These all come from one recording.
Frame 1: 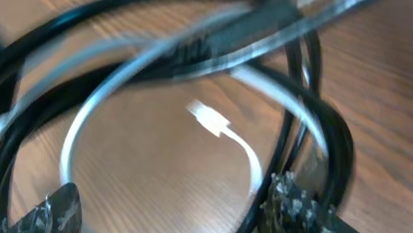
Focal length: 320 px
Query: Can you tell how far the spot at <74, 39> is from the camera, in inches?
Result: 18.7 inches
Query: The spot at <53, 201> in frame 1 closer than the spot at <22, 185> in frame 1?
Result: yep
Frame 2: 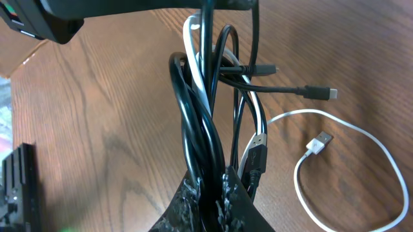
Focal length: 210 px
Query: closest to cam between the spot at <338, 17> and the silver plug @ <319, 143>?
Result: the silver plug @ <319, 143>
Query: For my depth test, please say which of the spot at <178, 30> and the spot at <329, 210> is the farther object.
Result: the spot at <178, 30>
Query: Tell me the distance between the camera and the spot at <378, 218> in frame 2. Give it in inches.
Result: 7.6 inches
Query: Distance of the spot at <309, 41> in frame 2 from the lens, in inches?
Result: 11.6 inches
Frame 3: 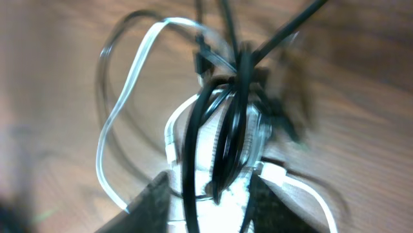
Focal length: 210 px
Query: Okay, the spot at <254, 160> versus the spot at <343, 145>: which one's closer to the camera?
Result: the spot at <343, 145>
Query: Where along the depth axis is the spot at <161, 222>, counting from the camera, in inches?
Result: 3.4 inches
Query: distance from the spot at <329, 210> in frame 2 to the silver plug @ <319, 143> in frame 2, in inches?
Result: 2.7 inches
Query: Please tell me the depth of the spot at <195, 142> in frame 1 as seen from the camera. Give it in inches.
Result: 13.1 inches
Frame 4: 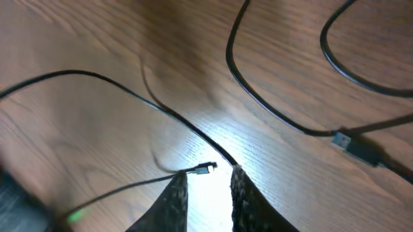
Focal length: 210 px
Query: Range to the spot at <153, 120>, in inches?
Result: 11.3 inches
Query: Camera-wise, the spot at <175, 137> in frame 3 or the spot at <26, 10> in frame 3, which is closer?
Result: the spot at <175, 137> in frame 3
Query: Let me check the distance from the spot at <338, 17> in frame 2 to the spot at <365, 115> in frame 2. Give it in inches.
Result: 6.0 inches
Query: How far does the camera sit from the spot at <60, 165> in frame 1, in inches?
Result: 16.2 inches
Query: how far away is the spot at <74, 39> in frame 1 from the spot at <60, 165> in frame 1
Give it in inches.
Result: 7.7 inches
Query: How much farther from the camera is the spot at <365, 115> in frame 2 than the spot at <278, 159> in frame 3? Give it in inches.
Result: 2.4 inches
